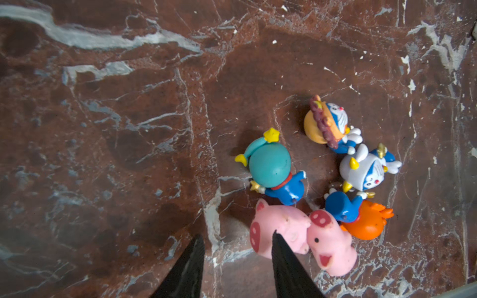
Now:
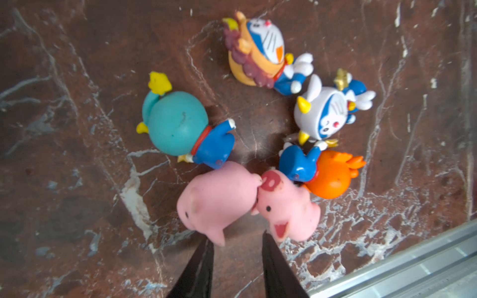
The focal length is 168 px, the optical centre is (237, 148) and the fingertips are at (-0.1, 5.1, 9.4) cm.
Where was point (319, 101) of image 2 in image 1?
[366, 163]
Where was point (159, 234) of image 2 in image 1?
[223, 250]
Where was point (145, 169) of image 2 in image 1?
[227, 191]
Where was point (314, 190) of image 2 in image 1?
[351, 231]
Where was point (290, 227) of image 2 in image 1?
[332, 260]
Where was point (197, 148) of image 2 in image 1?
[282, 186]
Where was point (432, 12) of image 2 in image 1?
[433, 110]
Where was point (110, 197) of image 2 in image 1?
[196, 210]
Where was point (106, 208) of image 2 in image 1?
[190, 219]
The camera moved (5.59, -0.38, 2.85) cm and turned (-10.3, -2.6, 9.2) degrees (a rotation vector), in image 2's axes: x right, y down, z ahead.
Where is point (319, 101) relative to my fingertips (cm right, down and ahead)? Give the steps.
Same point in image 1: (366, 163)
Lens distortion: small
Corrected for the turn = (366, 163) rotated by (10.3, 2.6, -9.2) degrees = (378, 110)
Disparity in x = 378 − 319 = 59 px
Pixels from centre = 378 − 237 = 141 px
Depth = (focal length × move right − pixels from centre × move ahead) / disparity = (168 × 5.59 − 141 × 2.85) / 59 = (939.12 − 401.85) / 59 = 537.27 / 59 = 9.1 cm
Right of the camera ≈ 4.5 cm
Down from the camera ≈ -2.4 cm
Offset = (right, down, depth) − fingertips = (4.5, -2.4, 9.1) − (-0.1, 5.1, 9.4) = (4.6, -7.5, -0.3) cm
If I closed now, would that point be between the fingertips? no
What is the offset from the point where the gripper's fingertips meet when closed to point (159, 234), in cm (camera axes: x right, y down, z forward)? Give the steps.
Same point in image 1: (223, 250)
Lens distortion: small
Corrected for the turn = (223, 250) rotated by (10.3, 2.6, -9.2) degrees = (244, 213)
Disparity in x = 244 − 159 = 85 px
Pixels from centre = 244 − 237 = 7 px
Depth = (focal length × move right − pixels from centre × move ahead) / disparity = (168 × 5.59 − 7 × 2.85) / 85 = (939.12 − 19.95) / 85 = 919.17 / 85 = 10.8 cm
Right of the camera ≈ -5.0 cm
Down from the camera ≈ 5.2 cm
Offset = (right, down, depth) − fingertips = (-5.0, 5.2, 10.8) − (-0.1, 5.1, 9.4) = (-4.9, 0.1, 1.4) cm
If I closed now, would that point be between the fingertips? maybe
